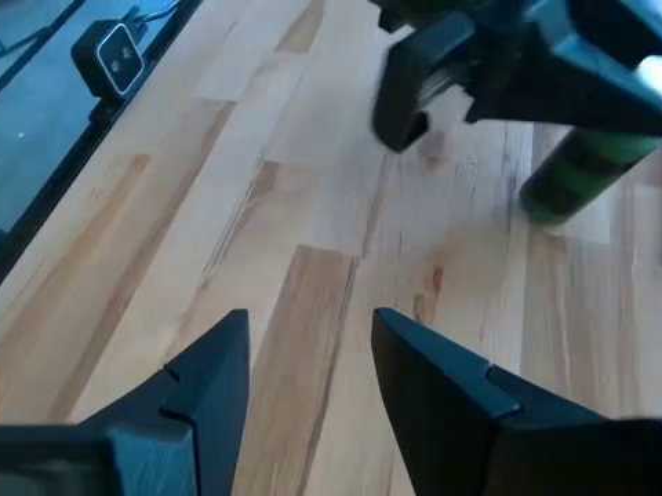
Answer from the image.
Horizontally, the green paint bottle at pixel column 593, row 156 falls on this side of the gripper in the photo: right
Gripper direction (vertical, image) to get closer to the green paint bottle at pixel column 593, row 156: up.
